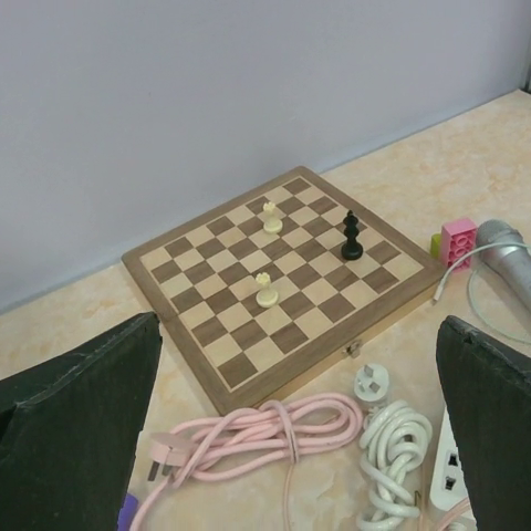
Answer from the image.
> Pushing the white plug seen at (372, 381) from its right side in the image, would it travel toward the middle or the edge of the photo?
the middle
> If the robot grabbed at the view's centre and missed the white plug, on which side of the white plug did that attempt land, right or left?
left
